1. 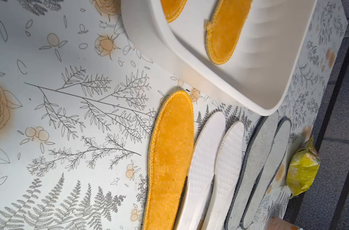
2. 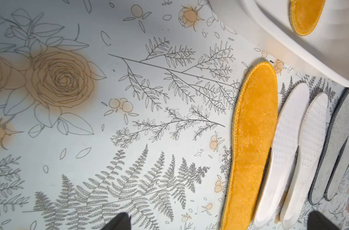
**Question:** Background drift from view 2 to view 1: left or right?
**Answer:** left

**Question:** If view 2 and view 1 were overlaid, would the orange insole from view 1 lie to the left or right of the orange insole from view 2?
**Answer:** left

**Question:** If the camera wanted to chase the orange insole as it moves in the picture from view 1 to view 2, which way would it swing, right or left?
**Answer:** right

